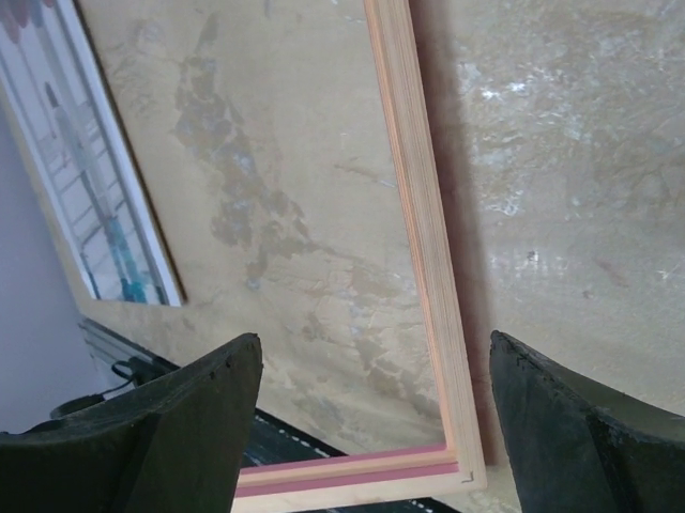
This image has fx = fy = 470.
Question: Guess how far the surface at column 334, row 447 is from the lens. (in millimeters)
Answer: 392 mm

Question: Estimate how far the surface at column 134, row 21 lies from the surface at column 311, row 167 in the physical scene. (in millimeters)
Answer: 216 mm

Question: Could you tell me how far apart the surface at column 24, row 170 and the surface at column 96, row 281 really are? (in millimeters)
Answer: 236 mm

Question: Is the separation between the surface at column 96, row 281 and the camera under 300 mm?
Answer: Nope

